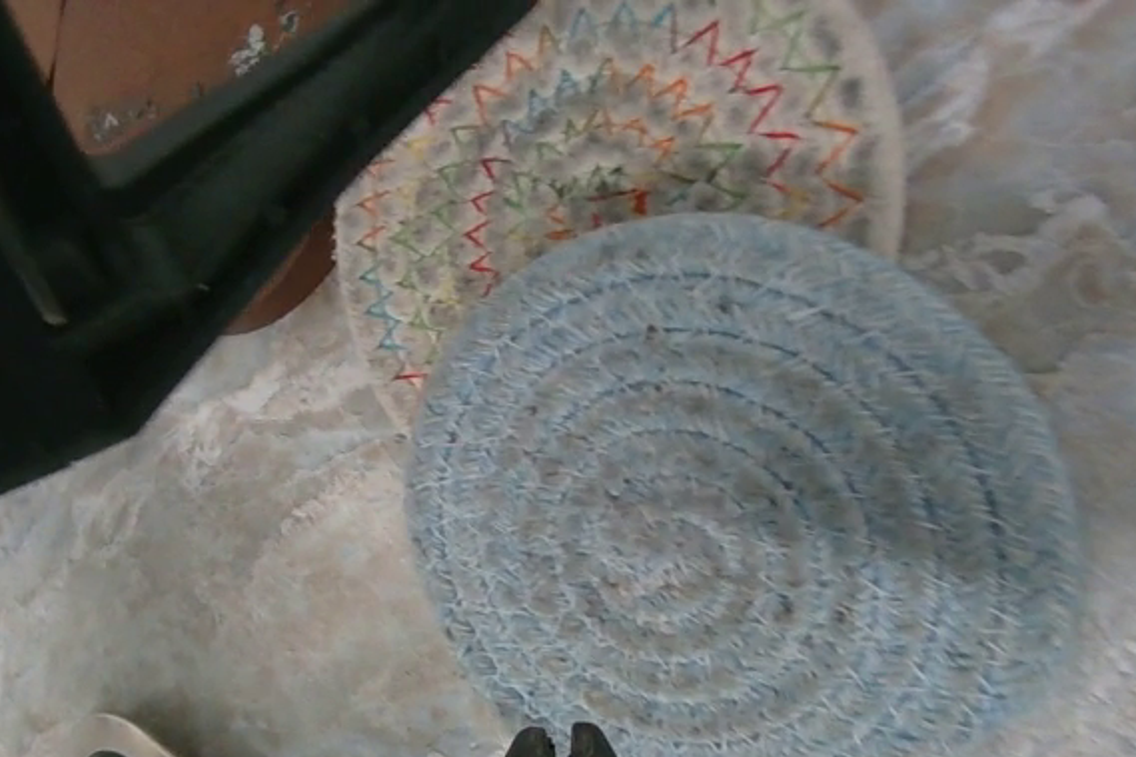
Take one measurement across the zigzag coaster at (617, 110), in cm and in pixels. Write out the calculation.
True span ≈ 10.6 cm
Edge pixels: (337, 258), (885, 71)
Span in the image = sqrt((885 - 337)^2 + (258 - 71)^2) = 579 px
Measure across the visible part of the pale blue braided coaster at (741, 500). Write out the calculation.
True span ≈ 11.0 cm
Edge pixels: (459, 336), (1027, 700)
Span in the image = sqrt((1027 - 459)^2 + (700 - 336)^2) = 675 px
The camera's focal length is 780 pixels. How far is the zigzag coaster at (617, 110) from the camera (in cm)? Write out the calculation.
Depth = focal length * true span / span in the image = 780 * 10.6 / 579 = 14.3 cm
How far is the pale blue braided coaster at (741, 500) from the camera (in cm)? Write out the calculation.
Depth = focal length * true span / span in the image = 780 * 11.0 / 675 = 12.7 cm
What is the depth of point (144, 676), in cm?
23.2
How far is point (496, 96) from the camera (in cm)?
14.2
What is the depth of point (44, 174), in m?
0.07
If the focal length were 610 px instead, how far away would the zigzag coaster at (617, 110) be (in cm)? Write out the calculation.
Depth = focal length * true span / span in the image = 610 * 10.6 / 579 = 11.2 cm
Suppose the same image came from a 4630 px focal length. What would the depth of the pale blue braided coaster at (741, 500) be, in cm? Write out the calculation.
Depth = focal length * true span / span in the image = 4630 * 11.0 / 675 = 75.5 cm
